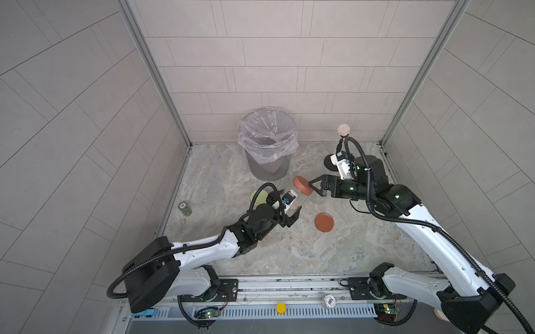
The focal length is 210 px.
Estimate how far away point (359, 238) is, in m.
0.87
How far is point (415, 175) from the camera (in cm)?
100.4
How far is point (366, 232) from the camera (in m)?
0.88
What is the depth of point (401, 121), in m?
1.11
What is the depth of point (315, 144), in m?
1.23
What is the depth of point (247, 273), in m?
0.78
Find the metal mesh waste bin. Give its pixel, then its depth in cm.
(257, 169), 107.3 cm
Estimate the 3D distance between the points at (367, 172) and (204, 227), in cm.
71.5
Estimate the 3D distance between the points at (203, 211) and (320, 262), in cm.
54.9
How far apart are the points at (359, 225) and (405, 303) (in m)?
0.29
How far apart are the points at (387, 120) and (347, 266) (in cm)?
79.7
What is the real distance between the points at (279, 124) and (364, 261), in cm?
68.9
